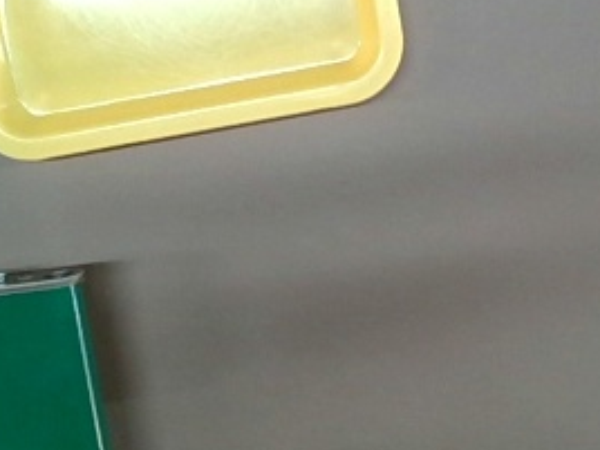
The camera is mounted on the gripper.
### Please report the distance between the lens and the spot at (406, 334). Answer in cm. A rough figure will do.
57 centimeters.

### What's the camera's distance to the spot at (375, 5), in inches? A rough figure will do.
20 inches.

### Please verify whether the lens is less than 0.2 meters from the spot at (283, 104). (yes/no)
No.

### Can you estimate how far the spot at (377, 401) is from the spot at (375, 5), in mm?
260 millimeters.

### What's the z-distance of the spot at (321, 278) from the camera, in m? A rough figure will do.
0.57 meters.

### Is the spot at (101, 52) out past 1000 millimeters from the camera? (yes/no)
No.

